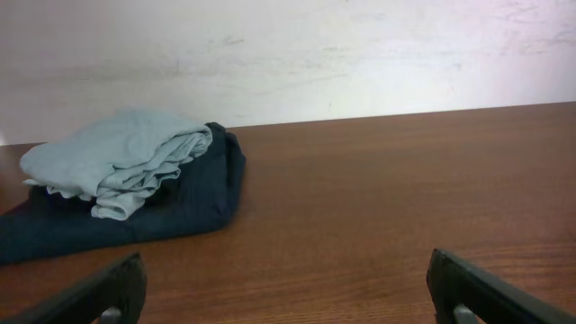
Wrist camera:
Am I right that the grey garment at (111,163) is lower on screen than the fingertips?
no

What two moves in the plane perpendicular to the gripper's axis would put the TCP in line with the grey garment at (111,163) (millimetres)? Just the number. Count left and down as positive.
197, 70

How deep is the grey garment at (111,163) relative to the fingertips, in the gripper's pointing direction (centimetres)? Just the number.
21.8

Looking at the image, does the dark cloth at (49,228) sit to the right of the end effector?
no

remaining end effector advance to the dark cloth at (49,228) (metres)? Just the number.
0.178

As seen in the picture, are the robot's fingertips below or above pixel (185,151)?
below

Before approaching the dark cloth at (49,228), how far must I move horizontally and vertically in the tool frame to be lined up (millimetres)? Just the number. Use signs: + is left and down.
259, 129

